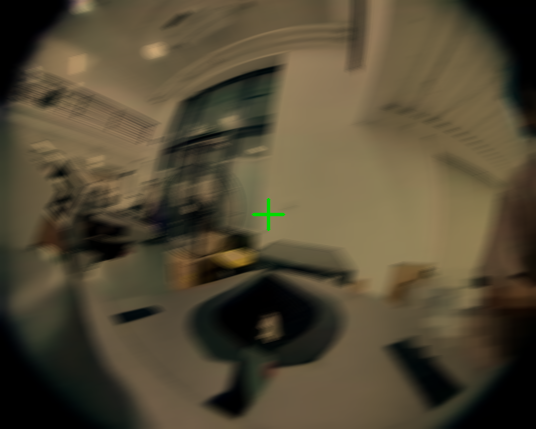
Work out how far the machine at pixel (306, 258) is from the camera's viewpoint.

0.75 m

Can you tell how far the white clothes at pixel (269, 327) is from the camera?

0.66 m

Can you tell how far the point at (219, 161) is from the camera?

2.28 m

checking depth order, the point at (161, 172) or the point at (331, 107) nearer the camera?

the point at (331, 107)

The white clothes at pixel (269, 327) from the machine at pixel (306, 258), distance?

0.53 m

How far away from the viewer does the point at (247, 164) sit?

2.05 m

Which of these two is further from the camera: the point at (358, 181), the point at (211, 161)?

the point at (211, 161)

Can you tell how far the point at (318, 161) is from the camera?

1.35 m

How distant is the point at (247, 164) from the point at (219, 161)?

0.68 m

